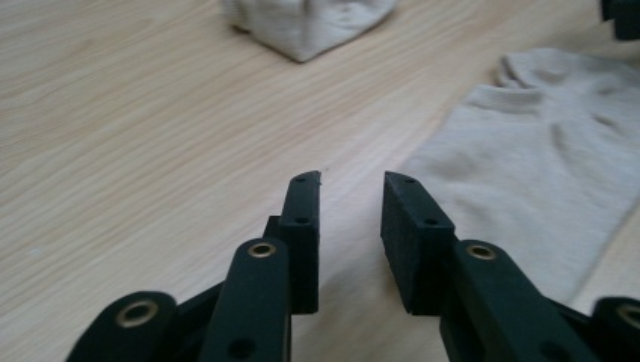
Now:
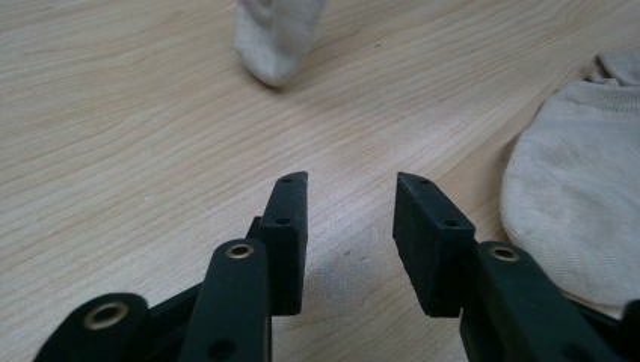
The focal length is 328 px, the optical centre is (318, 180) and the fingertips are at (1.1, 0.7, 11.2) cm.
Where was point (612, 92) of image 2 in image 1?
[512, 95]
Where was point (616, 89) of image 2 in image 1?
[516, 92]
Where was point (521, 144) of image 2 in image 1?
[411, 161]
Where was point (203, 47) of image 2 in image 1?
[111, 77]
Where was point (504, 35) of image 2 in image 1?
[420, 38]
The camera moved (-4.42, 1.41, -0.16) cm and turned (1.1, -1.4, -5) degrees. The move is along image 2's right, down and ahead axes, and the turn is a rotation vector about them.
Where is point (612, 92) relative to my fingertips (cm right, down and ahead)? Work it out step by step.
Same point in image 1: (512, 95)
Lens distortion: small
Without the rotation = (512, 95) rotated by (-1.1, 1.4, 5) degrees = (529, 118)
Parallax in x = 529 - 612 = -83 px
Pixels from centre = 529 - 318 = 211 px
Depth = (focal length · move right - pixels from centre · move ahead) / parallax = (328 · (-4.42) - 211 · (-0.16)) / (-83) = (-1449.76 - (-33.76)) / (-83) = -1416 / (-83) = 17.1 cm
Right of the camera ≈ 15.5 cm
Down from the camera ≈ -4.6 cm
Offset = (right, down, depth) - fingertips = (15.5, -4.6, 17.1) - (1.1, 0.7, 11.2) = (14.4, -5.3, 5.9) cm
Between the fingers? no
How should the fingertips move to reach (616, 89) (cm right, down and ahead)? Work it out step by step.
Same point in image 1: (516, 92)
Lens distortion: small
Without the rotation = (516, 92) rotated by (-1.1, 1.4, 5) degrees = (533, 115)
Parallax in x = 533 - 616 = -83 px
Pixels from centre = 533 - 318 = 215 px
Depth = (focal length · move right - pixels from centre · move ahead) / parallax = (328 · (-4.42) - 215 · (-0.16)) / (-83) = (-1449.76 - (-34.4)) / (-83) = -1415.36 / (-83) = 17.1 cm
Right of the camera ≈ 15.7 cm
Down from the camera ≈ -4.8 cm
Offset = (right, down, depth) - fingertips = (15.7, -4.8, 17.1) - (1.1, 0.7, 11.2) = (14.6, -5.5, 5.9) cm
Between the fingers? no
